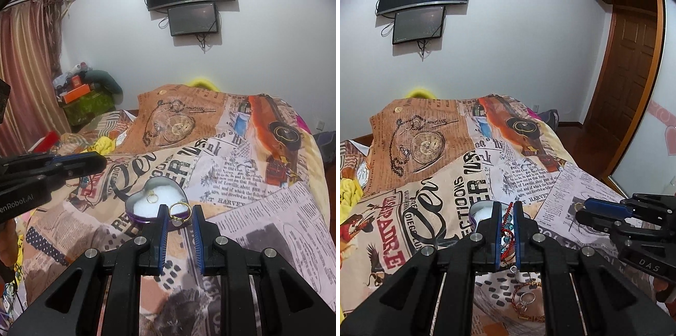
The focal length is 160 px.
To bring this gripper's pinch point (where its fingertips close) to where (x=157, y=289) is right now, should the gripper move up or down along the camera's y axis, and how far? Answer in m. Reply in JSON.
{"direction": "down", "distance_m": 0.108}

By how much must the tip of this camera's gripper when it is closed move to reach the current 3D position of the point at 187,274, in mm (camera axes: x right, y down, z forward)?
(14, 97, 43)

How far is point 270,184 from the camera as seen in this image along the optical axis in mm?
259

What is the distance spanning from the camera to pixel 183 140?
1.726 feet

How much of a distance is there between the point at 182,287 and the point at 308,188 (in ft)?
0.971

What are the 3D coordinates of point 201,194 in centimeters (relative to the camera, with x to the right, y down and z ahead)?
(6.0, 4.7, 28.5)

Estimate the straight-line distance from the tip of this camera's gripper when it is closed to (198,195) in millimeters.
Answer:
164

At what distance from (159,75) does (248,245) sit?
1.539 m

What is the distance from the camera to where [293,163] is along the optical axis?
40.7 centimetres

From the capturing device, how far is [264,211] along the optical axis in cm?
22.2

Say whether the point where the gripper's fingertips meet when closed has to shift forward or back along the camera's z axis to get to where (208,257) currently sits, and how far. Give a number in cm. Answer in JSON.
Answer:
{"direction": "back", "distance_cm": 6.0}

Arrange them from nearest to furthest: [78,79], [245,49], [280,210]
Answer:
[280,210]
[245,49]
[78,79]

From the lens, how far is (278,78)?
0.929 m

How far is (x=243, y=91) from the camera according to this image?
1.163 metres

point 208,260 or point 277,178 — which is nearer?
point 208,260

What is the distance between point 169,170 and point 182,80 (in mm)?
1272

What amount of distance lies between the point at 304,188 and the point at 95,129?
1.202m

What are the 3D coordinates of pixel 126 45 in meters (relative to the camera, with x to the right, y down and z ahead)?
(-0.426, -1.211, 1.192)

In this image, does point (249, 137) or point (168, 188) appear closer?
point (168, 188)

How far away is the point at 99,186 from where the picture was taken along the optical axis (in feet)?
1.125

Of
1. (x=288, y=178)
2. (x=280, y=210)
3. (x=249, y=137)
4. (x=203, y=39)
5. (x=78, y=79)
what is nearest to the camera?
(x=280, y=210)

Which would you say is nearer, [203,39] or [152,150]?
[152,150]

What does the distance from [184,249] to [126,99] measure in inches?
70.24

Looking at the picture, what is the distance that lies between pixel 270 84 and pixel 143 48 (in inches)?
46.62

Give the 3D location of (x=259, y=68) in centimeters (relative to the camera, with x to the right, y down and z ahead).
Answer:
(72.7, -82.5, 95.8)

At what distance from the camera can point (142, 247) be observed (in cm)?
7.2

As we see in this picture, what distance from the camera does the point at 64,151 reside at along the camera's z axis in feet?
2.744
